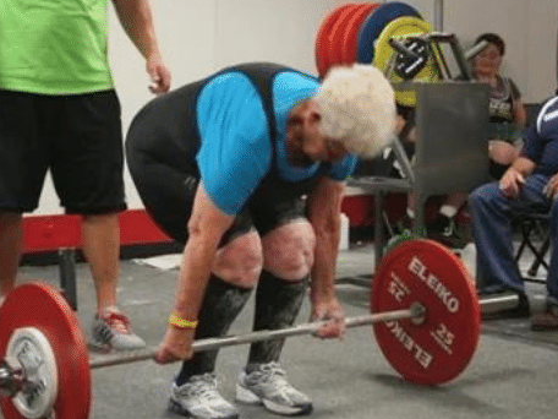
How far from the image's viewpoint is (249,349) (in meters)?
3.23

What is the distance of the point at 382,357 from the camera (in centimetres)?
342

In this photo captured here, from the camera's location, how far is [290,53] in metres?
5.78

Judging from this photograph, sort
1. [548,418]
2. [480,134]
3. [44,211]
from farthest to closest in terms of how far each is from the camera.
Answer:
[44,211] → [480,134] → [548,418]

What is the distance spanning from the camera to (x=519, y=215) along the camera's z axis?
13.6 ft

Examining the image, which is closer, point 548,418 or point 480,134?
point 548,418

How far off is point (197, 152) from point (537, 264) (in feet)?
8.63

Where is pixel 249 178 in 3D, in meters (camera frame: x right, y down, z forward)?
(-0.06, -0.06, 2.33)

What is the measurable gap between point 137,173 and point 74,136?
569 mm

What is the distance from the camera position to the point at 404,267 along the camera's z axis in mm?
3054

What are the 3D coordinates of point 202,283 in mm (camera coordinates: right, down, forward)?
(-159, 154, 2329)

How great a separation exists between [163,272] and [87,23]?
6.30ft

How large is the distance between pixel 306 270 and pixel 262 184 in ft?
1.14

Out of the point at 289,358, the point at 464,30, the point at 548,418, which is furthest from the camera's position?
the point at 464,30

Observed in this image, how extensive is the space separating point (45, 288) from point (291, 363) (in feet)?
3.79

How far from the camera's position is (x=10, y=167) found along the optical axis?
3159 millimetres

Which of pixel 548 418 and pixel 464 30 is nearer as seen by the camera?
pixel 548 418

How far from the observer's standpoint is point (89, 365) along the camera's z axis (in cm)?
225

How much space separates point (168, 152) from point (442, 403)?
98 centimetres

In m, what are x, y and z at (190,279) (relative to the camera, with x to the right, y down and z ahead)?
(-0.18, 0.15, 2.32)

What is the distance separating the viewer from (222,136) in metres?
2.38

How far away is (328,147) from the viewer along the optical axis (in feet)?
7.61

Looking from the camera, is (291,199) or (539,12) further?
(539,12)
